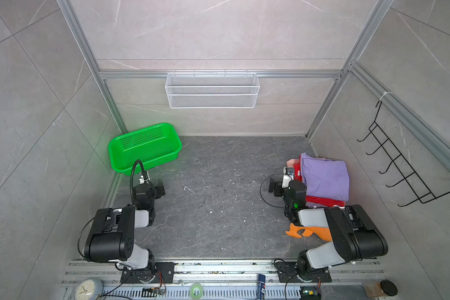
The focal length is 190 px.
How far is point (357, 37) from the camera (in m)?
0.827
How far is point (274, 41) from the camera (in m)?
0.831
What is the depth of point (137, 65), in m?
0.910
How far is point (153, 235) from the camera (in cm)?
84.6
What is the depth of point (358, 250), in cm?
43.9
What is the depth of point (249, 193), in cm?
97.5
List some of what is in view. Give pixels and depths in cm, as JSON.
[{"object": "white wire mesh shelf", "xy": [242, 95], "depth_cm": 100.5}]
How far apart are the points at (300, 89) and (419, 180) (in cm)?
62.1
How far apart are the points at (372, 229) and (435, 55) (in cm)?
57.3
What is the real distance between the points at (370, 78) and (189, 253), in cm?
103.6
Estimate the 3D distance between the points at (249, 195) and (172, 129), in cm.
60.6
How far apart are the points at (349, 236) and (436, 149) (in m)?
0.392
